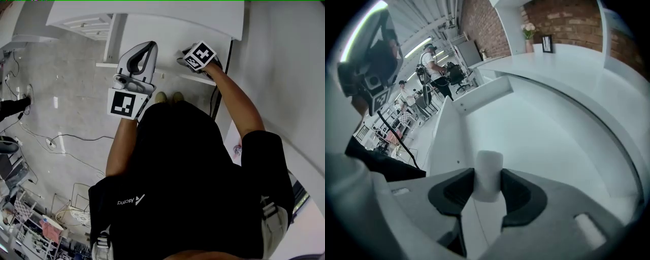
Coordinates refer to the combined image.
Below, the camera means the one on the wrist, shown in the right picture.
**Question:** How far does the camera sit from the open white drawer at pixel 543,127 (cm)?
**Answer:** 18.2 cm

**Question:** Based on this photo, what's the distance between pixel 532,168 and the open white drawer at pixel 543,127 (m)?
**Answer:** 0.111 m

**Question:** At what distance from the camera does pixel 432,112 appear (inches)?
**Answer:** 104.4 in

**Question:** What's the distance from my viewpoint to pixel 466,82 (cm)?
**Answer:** 330.7 cm

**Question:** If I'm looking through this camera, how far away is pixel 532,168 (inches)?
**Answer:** 5.5 in

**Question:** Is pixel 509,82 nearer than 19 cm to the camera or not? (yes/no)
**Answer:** no

